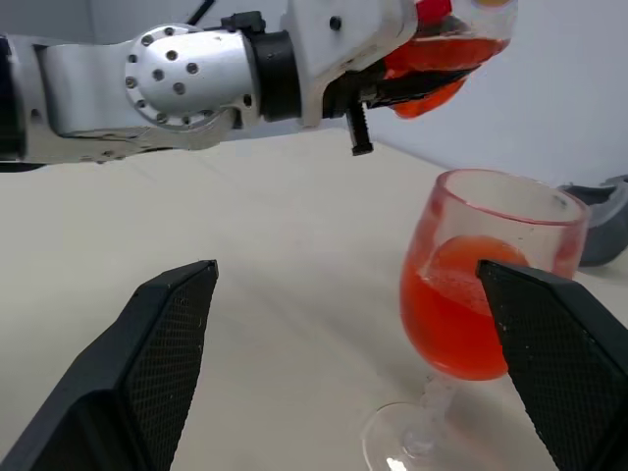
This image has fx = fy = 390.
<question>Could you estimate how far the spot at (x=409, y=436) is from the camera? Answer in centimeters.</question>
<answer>23.9 cm</answer>
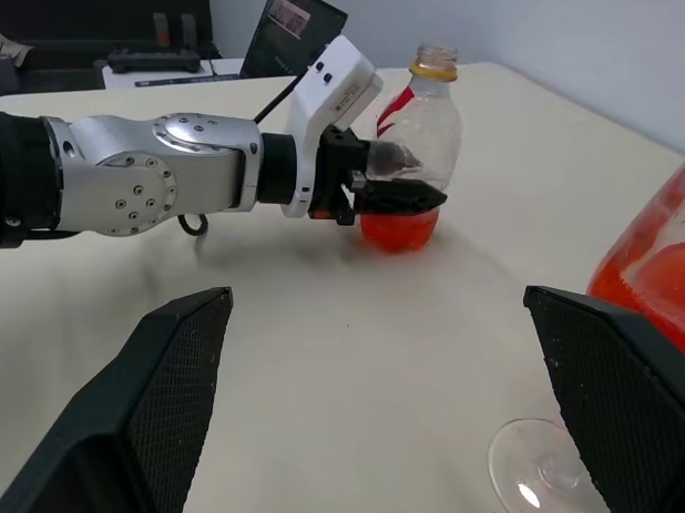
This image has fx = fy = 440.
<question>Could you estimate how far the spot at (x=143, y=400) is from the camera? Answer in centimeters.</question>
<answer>5.9 cm</answer>
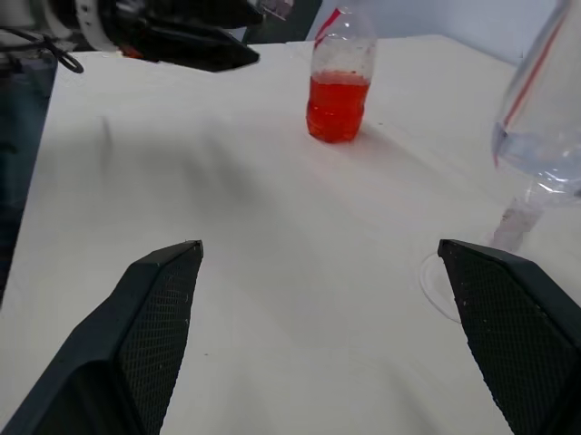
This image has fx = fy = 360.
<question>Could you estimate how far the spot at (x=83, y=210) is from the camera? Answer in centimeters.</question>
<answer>27.5 cm</answer>
